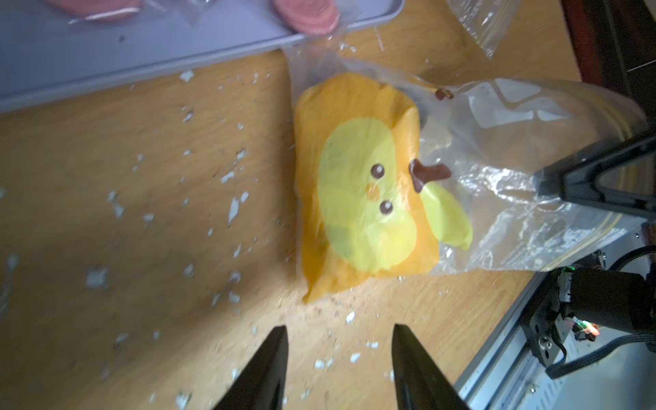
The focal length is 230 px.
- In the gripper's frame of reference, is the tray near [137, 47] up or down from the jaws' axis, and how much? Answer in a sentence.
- The gripper's vertical error to the tray near [137, 47], expressed in its own frame, is 10.5 cm up.
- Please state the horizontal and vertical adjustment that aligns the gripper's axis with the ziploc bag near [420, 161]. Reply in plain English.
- 4.8 cm to the right and 5.1 cm up to line up with the ziploc bag near [420, 161].
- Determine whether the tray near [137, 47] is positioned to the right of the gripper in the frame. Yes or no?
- no
